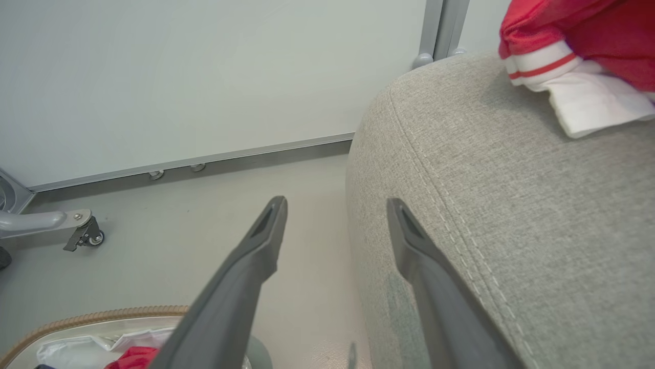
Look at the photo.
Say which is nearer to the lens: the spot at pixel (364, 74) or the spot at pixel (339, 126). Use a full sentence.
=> In this photo, of the spot at pixel (364, 74) and the spot at pixel (339, 126), the one closer to the camera is the spot at pixel (364, 74).
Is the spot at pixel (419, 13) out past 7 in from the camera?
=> yes
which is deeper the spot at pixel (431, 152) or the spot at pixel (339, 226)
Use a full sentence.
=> Ranking the spot at pixel (431, 152) and the spot at pixel (339, 226) by depth, the farther comes out as the spot at pixel (339, 226).
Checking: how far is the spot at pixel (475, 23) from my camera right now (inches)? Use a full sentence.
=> The z-distance from the camera to the spot at pixel (475, 23) is 17.6 in.
